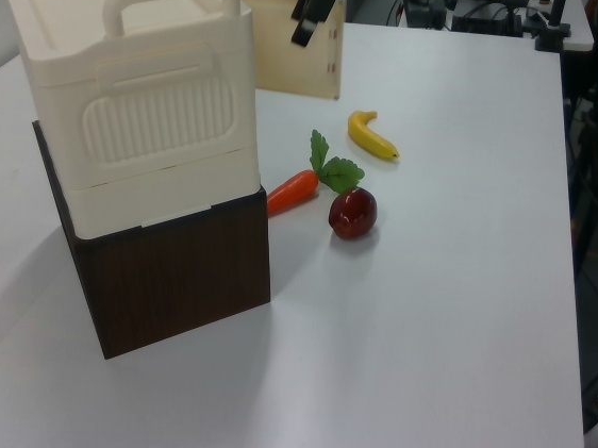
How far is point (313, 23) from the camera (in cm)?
80.8
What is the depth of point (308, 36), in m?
0.82
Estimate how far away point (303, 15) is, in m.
0.81
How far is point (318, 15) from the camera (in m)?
0.78
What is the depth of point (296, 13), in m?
0.90
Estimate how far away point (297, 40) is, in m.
0.83
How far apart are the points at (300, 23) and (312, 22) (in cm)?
1.6
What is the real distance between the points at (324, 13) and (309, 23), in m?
0.04
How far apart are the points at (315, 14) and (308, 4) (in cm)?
2.4
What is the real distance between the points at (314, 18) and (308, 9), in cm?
1.7
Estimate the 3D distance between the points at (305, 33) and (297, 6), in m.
0.10
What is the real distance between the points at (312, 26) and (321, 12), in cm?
2.9
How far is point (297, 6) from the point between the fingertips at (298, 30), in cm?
4.7
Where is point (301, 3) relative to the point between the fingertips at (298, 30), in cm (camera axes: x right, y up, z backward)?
0.5, 4.2, -2.3
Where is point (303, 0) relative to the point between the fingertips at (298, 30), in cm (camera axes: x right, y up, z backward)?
0.8, 4.6, -2.1
